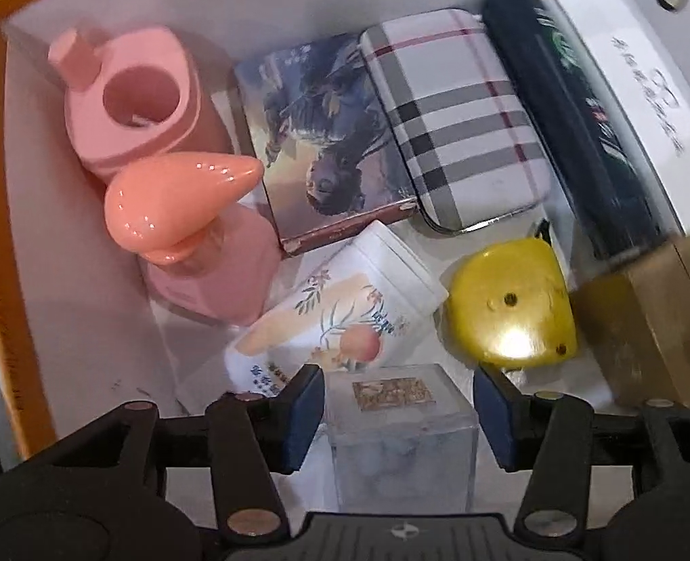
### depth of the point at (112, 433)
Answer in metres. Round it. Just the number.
0.09

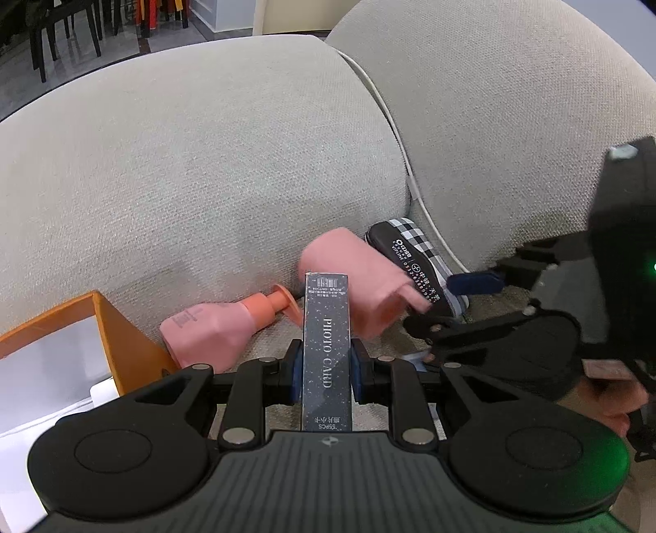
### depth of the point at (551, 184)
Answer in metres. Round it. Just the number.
0.18

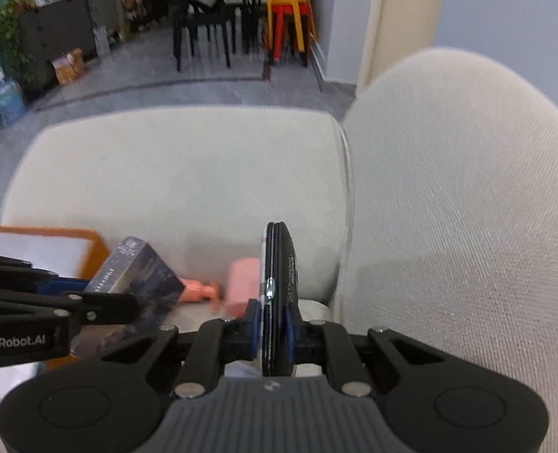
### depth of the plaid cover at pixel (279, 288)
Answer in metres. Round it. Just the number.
0.13

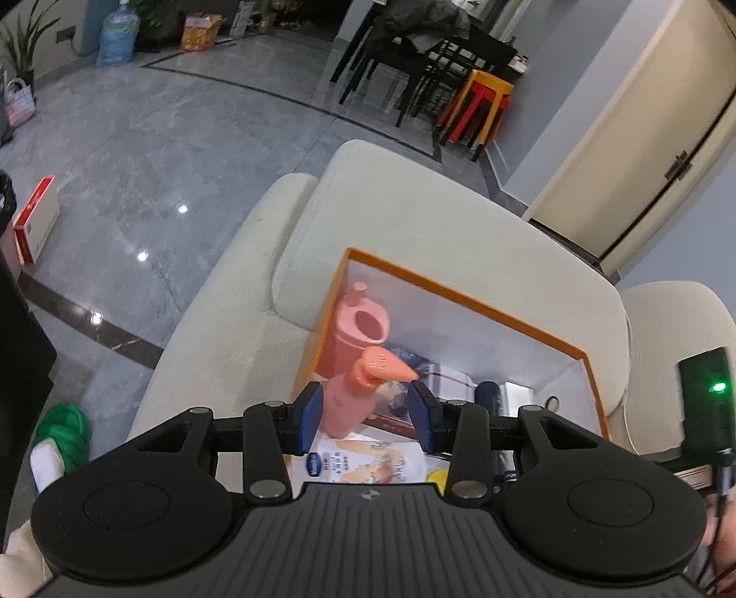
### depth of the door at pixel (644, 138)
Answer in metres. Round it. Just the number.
1.32

